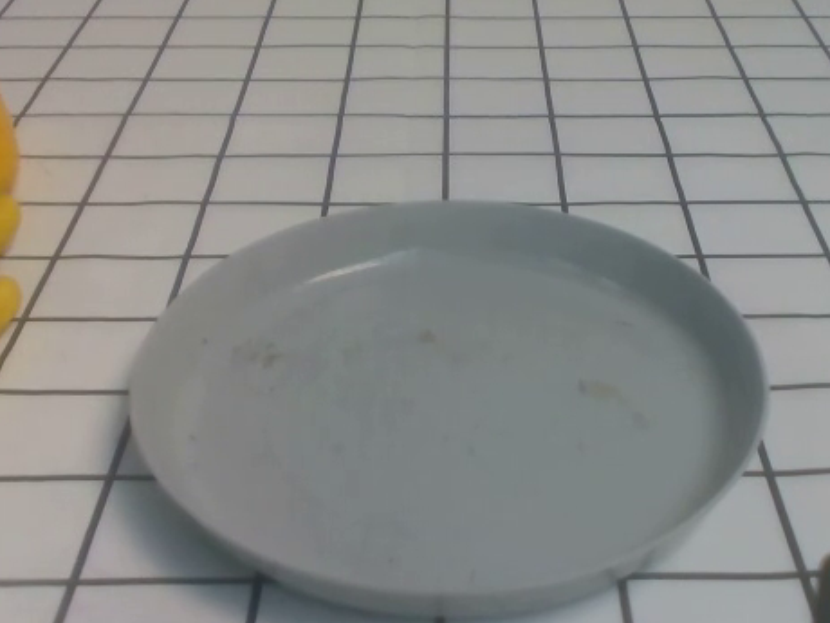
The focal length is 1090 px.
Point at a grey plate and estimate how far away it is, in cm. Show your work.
Position in the image: (451, 403)
Endpoints: (130, 409), (765, 409)
Size in pixels = 765 - 130 = 635 px
Physical size ≈ 19.0 cm
Distance = focal length · physical size / size in pixels = 1090 · 19.0 / 635 = 32.6 cm
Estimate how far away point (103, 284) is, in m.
0.409
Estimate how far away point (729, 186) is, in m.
0.470
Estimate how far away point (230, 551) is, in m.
0.293
